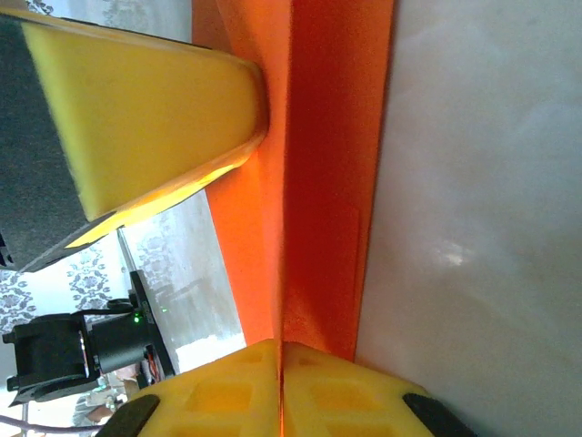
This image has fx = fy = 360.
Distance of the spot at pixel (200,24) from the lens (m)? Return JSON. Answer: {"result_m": 0.112}
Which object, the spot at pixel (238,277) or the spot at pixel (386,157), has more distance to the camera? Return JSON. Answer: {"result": "spot at pixel (238,277)"}
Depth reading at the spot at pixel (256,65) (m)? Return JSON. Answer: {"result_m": 0.074}
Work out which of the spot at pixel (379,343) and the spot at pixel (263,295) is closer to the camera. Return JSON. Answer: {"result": "spot at pixel (379,343)"}
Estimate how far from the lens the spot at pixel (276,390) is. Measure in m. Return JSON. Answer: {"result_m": 0.066}
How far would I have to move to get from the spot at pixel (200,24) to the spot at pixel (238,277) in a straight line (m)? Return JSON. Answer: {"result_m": 0.083}
